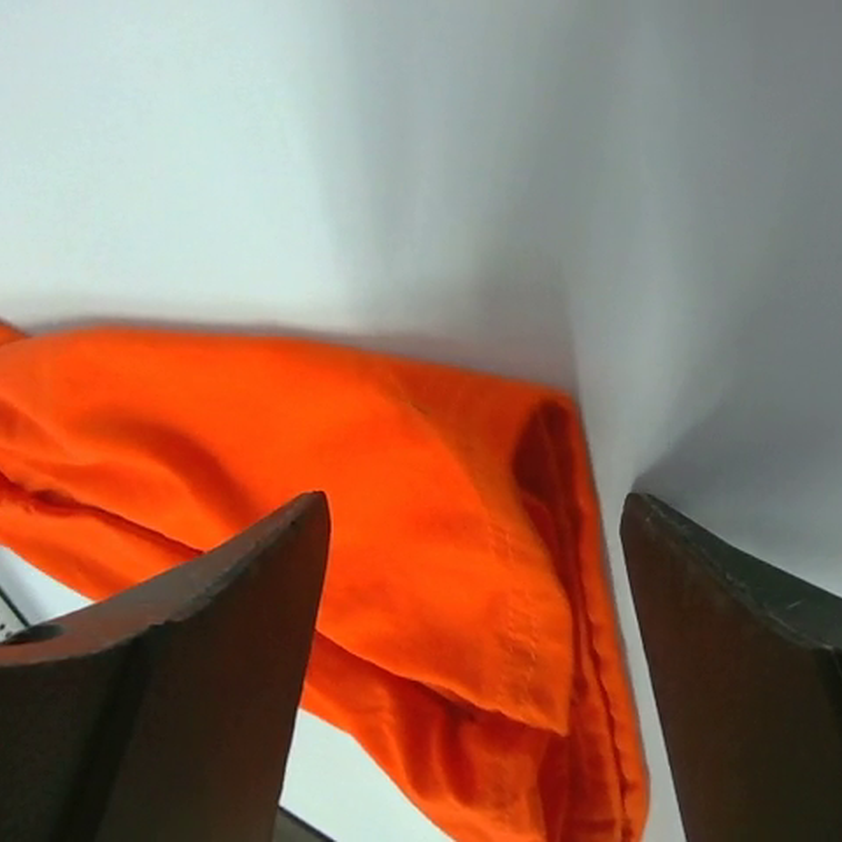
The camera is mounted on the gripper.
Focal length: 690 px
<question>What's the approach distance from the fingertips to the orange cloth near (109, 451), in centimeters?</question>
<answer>5.8</answer>
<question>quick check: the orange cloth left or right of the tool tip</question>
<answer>left</answer>
